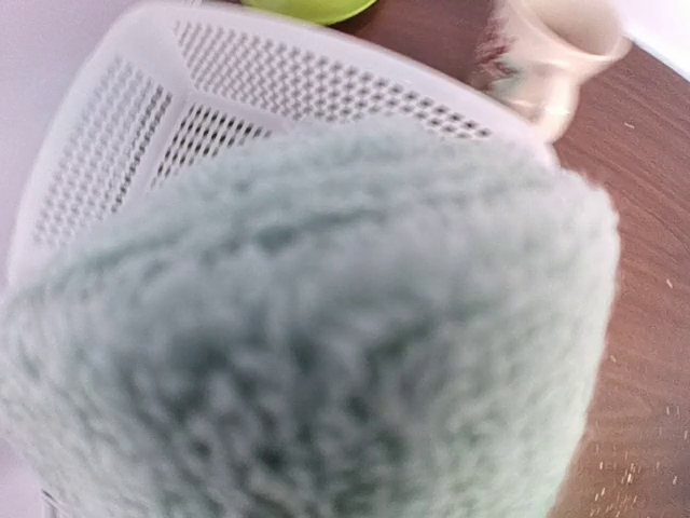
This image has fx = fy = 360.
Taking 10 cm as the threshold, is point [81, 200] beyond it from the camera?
Yes

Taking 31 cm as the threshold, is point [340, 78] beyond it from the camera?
No

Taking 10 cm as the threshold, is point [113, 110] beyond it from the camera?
Yes

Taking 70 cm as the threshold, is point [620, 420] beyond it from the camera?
No

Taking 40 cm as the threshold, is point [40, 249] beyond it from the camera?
No

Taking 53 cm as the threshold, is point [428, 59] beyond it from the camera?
No

